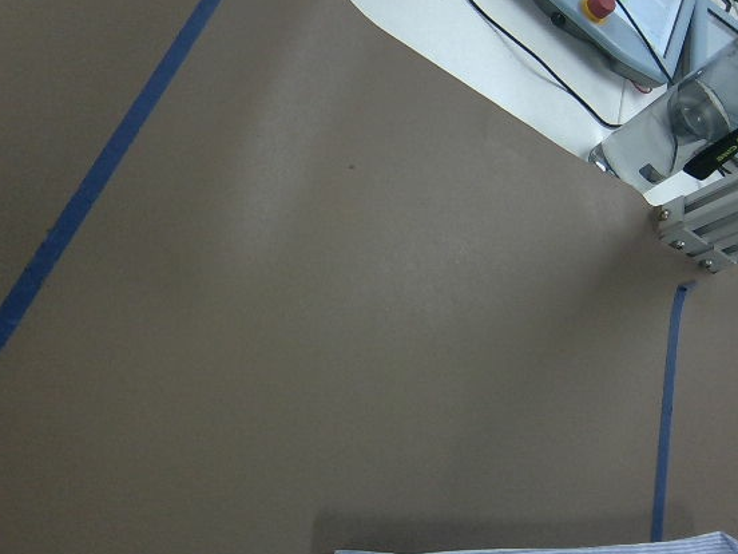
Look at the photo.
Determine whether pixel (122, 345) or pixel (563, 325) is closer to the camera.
pixel (122, 345)

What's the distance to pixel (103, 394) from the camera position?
28.3 cm

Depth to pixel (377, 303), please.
36.4 cm

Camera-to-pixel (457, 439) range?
35.8 cm

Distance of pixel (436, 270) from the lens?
39.0 cm

